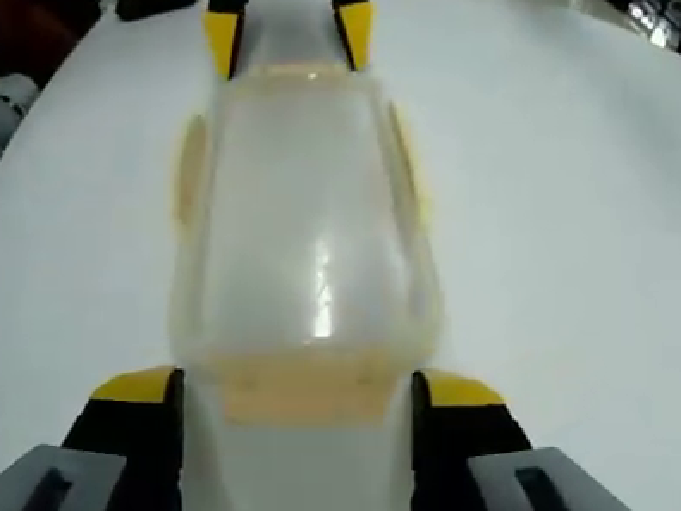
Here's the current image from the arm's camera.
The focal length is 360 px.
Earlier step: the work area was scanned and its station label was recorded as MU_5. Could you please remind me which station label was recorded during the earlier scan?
MU_5
Need depth of the container at <303, 252> from the camera. I need it in inches. Roughly is fine.
Approximately 6 in.
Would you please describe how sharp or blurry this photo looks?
The photo looks soft and somewhat blurry.
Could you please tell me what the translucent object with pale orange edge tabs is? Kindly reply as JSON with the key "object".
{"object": "plastic container"}
Is the spot at pixel <575, 98> less than 20 in from the camera? Answer yes or no.
yes
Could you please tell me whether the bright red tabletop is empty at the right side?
The tabletop is white, not red.
